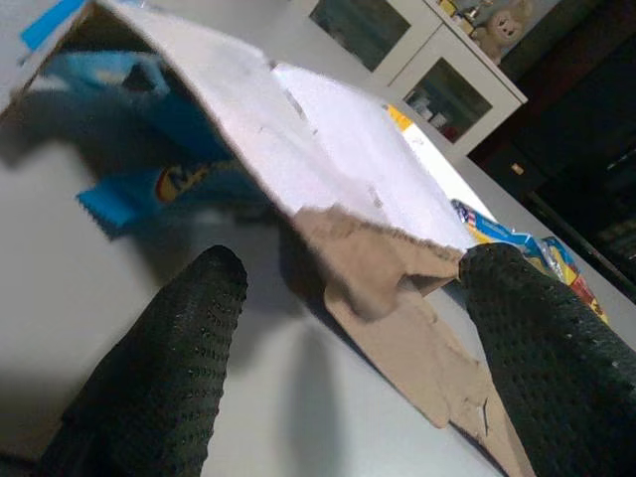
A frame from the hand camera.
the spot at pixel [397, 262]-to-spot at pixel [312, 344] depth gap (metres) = 0.06
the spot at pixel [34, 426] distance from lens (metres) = 0.08
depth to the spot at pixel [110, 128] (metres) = 0.15
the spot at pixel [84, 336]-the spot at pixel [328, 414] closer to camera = spot at pixel [84, 336]
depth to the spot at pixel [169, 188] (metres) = 0.13
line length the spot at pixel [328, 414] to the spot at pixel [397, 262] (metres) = 0.07
